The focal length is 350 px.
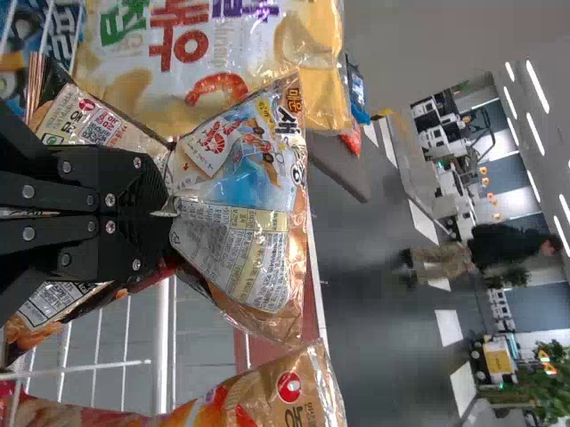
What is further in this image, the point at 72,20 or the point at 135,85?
the point at 72,20

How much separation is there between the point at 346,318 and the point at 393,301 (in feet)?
3.660

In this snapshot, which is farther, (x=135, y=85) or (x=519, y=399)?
(x=519, y=399)

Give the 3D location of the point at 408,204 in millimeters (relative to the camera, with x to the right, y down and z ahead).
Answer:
(1795, -111, 5279)

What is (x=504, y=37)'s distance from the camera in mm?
1747

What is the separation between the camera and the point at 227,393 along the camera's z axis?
0.184m

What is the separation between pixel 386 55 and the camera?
190.0cm

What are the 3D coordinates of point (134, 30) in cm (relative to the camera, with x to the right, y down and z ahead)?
(-12.1, -14.2, 27.3)

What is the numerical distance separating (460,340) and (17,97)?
6.292 m

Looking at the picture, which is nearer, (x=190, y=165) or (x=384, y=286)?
(x=190, y=165)

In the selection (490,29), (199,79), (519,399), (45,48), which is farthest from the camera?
(519,399)

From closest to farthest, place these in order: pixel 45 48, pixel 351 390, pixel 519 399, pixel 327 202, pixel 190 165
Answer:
pixel 190 165, pixel 45 48, pixel 351 390, pixel 327 202, pixel 519 399

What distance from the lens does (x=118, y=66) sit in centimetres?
27.2

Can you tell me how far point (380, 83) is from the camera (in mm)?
2095

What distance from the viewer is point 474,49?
1.824m

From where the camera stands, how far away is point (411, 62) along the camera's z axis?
6.361 ft

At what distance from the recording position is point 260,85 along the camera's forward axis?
255 mm

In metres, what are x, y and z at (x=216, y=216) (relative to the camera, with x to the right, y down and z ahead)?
(-0.032, 0.002, 0.158)

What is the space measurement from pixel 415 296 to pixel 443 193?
284.9 cm

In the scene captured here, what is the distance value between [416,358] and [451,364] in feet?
4.739

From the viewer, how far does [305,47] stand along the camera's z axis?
0.263 m

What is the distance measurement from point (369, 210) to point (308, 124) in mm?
3634

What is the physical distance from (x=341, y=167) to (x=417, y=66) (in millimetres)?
1045
